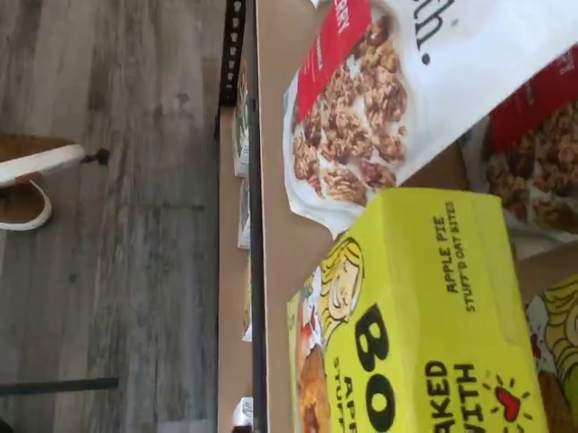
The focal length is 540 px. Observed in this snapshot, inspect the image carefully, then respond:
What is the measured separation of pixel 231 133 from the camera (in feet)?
3.73

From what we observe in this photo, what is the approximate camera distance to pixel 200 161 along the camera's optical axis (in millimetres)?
1185

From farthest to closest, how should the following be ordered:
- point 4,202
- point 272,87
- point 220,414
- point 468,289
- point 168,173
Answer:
point 168,173 → point 4,202 → point 220,414 → point 272,87 → point 468,289

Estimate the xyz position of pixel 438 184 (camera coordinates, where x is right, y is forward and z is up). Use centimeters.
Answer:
(10.0, 38.5, 3.0)

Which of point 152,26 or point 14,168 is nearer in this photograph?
point 14,168

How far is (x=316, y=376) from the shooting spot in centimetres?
25.1

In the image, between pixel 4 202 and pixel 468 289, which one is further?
pixel 4 202

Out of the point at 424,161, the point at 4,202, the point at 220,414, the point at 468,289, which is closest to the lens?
the point at 468,289

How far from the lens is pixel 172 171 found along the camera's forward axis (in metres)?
1.16

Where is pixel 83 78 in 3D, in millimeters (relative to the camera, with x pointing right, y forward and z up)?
(-477, 1227, 330)

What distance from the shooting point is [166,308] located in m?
1.04

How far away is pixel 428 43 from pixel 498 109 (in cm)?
14.8

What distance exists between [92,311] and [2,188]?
0.902 ft

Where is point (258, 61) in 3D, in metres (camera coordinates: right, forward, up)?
(-0.028, 0.407, 0.123)

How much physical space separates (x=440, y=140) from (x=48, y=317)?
937 mm

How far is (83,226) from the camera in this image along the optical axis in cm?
107.8

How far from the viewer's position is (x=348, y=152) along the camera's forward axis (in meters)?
0.29

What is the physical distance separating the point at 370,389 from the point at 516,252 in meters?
0.23

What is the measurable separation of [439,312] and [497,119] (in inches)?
8.64

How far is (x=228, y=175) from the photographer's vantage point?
43.47 inches

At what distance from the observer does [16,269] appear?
1022 millimetres

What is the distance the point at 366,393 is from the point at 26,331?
944 millimetres

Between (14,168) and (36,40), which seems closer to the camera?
(14,168)
